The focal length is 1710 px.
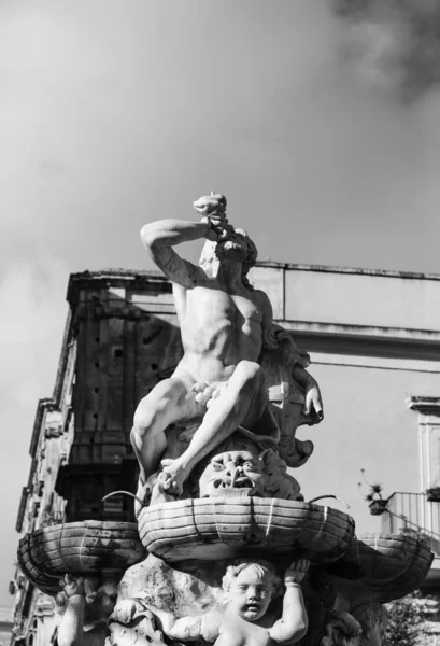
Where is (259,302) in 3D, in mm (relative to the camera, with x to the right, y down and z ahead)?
(302, -159, 13000)

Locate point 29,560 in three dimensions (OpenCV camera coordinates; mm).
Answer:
(-1354, 1686, 12164)

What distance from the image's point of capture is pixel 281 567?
38.0 feet

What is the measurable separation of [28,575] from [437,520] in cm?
1956

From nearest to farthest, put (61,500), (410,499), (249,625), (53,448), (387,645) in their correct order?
(249,625) < (387,645) < (410,499) < (61,500) < (53,448)

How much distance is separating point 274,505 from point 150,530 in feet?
2.86

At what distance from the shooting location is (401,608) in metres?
26.0

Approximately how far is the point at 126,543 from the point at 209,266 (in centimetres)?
226

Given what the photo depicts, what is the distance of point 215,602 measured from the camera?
11492mm

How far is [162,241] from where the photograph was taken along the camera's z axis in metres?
12.4

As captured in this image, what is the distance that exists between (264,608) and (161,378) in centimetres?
2258

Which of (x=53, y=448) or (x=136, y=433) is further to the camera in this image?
(x=53, y=448)

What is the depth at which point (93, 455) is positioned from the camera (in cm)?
3288

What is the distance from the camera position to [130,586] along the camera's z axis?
11.8 meters

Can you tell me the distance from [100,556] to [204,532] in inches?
38.5

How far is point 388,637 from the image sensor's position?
24.9 metres

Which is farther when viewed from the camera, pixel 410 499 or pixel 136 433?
pixel 410 499

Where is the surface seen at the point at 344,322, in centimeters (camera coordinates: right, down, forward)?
(252, -1, 3453)

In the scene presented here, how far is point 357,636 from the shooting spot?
470 inches

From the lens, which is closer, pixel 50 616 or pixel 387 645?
pixel 387 645

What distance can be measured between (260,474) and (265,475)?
7 cm

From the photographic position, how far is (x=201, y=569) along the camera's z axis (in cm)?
1165

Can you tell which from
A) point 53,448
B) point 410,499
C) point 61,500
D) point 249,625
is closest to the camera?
point 249,625
